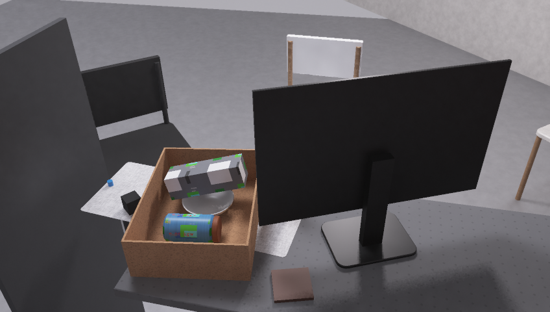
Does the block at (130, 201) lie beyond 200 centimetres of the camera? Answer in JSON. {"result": false}
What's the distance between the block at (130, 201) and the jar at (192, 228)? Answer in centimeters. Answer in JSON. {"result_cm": 24.2}
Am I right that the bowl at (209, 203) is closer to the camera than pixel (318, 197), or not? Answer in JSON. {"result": false}
